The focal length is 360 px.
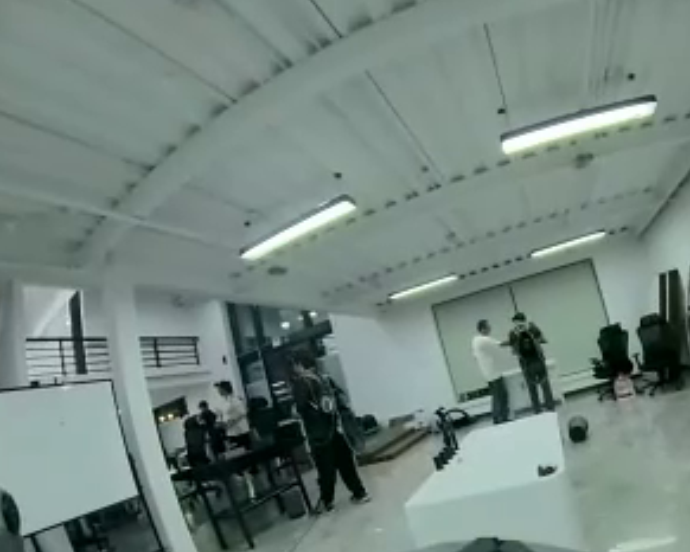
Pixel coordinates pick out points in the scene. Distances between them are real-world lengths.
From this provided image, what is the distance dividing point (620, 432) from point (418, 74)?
3.361 meters

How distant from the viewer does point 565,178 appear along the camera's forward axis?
3377mm

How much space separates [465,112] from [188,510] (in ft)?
13.797

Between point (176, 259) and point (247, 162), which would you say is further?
point (176, 259)

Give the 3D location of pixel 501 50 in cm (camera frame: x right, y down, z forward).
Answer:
(79.2, -139.4, 192.8)

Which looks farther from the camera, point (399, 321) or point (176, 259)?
point (399, 321)

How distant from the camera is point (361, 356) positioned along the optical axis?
491.4 cm

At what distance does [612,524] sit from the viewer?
1.165 m

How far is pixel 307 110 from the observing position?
7.694 feet

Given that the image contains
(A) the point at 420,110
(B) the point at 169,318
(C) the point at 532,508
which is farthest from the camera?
(B) the point at 169,318

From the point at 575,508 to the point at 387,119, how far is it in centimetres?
254.9

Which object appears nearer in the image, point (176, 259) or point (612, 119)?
point (612, 119)

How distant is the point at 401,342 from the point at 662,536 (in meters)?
3.929

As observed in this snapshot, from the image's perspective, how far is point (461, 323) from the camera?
4.511 metres

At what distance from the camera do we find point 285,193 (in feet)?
10.272

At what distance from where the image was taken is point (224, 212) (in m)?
3.209

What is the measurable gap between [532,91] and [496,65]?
0.402 metres

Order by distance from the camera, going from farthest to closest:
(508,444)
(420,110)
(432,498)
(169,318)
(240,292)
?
(169,318)
(240,292)
(420,110)
(508,444)
(432,498)

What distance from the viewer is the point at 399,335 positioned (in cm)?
477.7

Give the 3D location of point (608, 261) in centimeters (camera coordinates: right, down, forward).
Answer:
(337.1, -35.6, 391.2)

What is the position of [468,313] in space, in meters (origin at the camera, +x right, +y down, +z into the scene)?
(1.572, 0.464, 4.510)

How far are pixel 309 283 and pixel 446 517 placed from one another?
12.540ft

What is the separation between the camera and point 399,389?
458.0 cm
